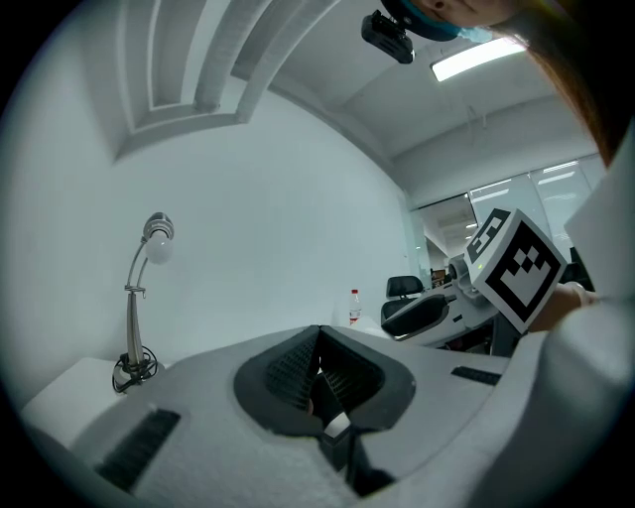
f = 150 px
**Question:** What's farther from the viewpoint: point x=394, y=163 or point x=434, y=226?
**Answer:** Point x=434, y=226.

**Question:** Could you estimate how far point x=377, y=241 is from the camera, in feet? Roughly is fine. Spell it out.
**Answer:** Four feet.

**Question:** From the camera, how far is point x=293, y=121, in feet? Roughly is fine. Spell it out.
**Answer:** Three feet.

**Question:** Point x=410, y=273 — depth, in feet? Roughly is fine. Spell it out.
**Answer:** Six feet.

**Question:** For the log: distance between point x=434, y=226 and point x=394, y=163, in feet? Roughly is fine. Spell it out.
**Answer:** Eight feet.

